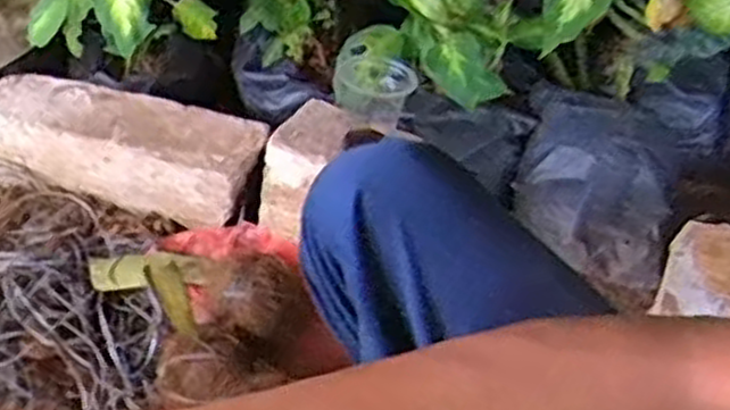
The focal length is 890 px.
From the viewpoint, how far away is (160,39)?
3.135 feet

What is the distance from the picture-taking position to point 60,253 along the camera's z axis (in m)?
0.921

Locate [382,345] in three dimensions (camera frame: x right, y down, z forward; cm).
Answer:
(0.9, 7.2, 45.7)

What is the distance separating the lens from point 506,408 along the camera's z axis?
388 mm

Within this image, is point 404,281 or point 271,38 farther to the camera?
point 271,38

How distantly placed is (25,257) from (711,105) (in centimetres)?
72.0

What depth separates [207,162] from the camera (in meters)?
0.867

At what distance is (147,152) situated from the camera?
0.878 m

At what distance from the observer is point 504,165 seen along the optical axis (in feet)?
3.039

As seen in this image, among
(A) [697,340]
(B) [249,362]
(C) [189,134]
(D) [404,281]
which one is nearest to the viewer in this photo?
(A) [697,340]

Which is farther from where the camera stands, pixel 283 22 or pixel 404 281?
pixel 283 22

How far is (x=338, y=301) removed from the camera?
18.62 inches

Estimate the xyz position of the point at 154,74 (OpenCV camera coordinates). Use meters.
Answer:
(-0.231, -0.143, 0.966)

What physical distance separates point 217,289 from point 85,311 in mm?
154

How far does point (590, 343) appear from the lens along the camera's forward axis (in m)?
0.402

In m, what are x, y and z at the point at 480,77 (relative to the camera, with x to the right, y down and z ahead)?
(0.101, -0.111, 0.781)

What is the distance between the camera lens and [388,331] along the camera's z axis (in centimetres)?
45.7

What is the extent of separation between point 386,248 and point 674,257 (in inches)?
17.10

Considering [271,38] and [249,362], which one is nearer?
[249,362]

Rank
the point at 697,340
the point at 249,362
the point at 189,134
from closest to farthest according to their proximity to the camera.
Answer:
the point at 697,340 → the point at 249,362 → the point at 189,134

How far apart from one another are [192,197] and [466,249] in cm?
49.8

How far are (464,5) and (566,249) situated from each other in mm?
256

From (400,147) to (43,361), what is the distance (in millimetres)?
535
